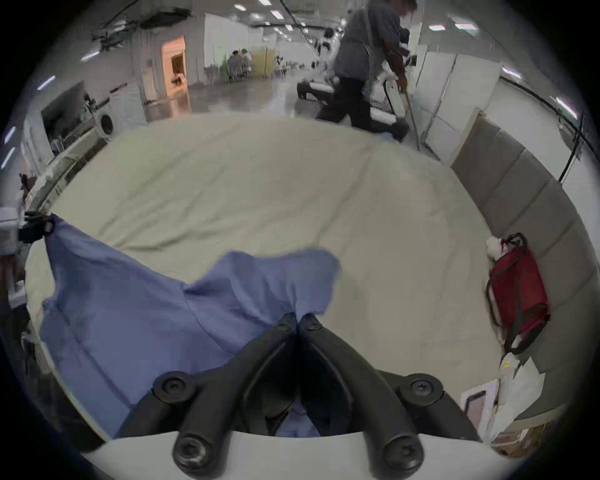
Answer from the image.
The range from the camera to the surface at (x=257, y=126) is 55.6 cm.
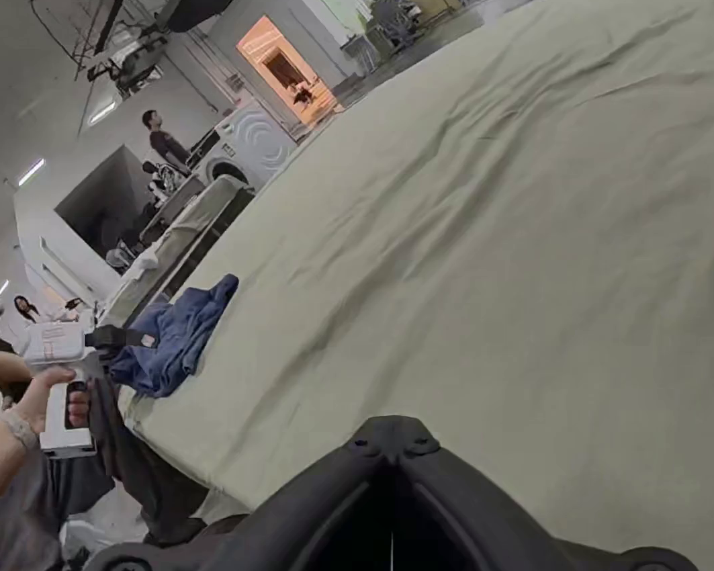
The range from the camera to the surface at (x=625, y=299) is 14.4 cm.
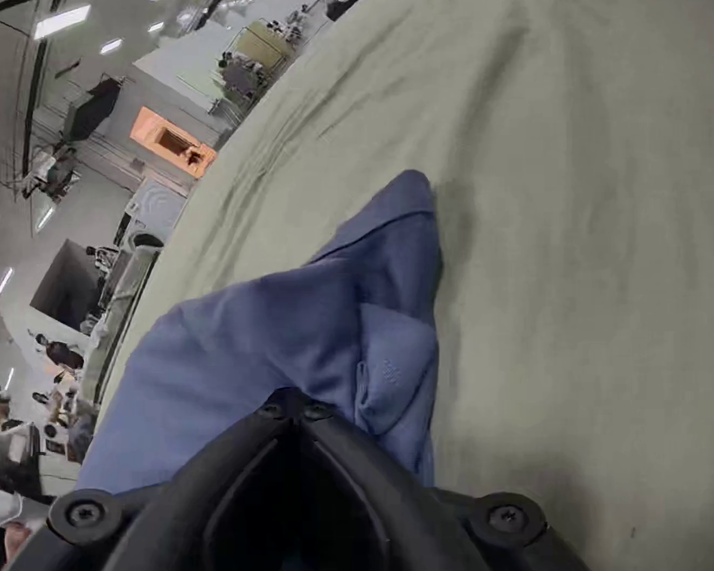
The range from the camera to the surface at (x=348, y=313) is 9.8 cm.
